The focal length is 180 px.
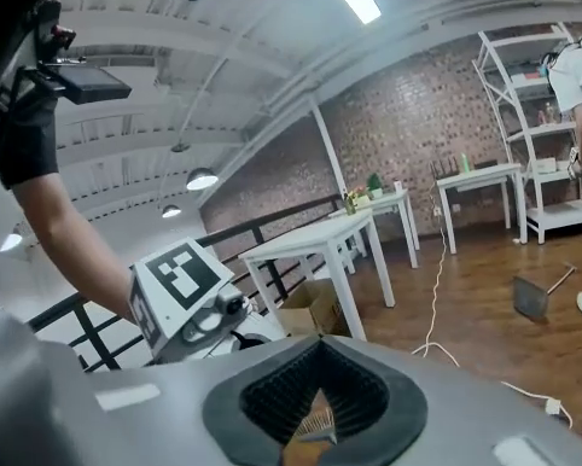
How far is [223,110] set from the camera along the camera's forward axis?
267.2cm

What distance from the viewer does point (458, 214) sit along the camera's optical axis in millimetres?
1604

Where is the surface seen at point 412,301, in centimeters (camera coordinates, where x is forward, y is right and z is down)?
(107.1, 85.4, 48.6)

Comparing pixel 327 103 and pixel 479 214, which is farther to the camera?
pixel 327 103

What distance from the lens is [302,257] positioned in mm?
1620

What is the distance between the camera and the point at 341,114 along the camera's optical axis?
2.219 m

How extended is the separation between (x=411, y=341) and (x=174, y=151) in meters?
3.302

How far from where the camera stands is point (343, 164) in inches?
95.50

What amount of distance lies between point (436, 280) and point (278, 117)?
3.034m

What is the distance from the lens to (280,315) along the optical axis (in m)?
1.236

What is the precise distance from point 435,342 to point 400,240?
1.746 meters

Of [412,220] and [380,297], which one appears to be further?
[412,220]

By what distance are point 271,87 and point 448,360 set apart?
3.468 meters

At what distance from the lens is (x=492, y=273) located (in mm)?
836

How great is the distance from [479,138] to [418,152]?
73.1 centimetres

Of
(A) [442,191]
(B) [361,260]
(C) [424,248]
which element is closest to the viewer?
(A) [442,191]

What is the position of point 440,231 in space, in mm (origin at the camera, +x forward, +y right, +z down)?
(1800, 1811, -50)

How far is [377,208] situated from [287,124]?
2167 millimetres

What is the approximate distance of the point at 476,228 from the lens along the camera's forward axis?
1.483 m

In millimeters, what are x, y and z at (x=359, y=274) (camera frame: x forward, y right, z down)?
(1886, 745, 459)

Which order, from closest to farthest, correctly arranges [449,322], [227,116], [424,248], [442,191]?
[449,322], [442,191], [424,248], [227,116]

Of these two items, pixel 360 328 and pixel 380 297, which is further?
pixel 380 297

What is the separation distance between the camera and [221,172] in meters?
4.256
